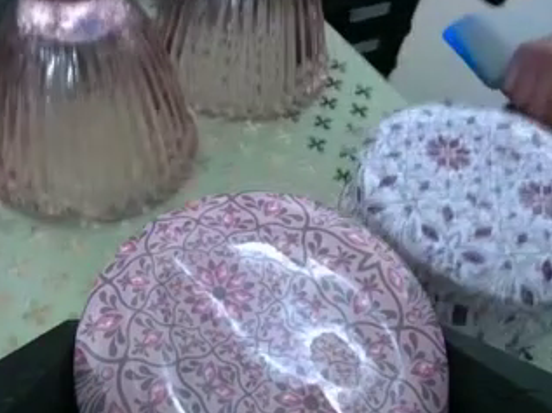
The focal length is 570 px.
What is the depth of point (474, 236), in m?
0.12
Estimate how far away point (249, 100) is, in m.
0.19
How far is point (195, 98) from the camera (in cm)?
19.3
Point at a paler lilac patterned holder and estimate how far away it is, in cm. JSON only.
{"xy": [491, 223], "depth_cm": 11.9}
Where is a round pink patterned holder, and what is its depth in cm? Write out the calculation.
Location: (260, 365)
Edges: (75, 374), (448, 374)
Apparent span = 448 - 75 = 373 px
True span ~ 5.9 cm
Distance from the camera = focal length * true span / apparent span = 570 * 5.9 / 373 = 9.0 cm
